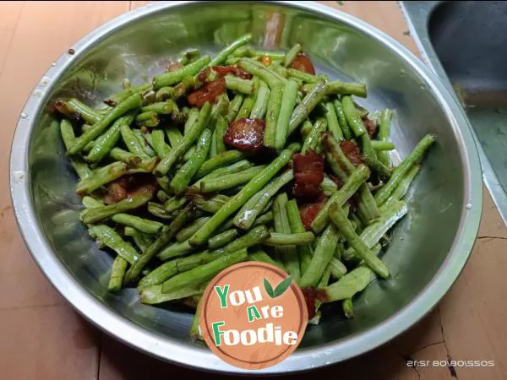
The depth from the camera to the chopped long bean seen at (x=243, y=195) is 34.4 centimetres.
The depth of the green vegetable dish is 35.4 centimetres.
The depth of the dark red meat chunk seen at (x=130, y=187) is 36.5 centimetres.
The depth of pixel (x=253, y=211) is 34.1 centimetres.
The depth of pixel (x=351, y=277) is 34.1 centimetres.
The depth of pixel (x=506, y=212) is 39.9 centimetres.
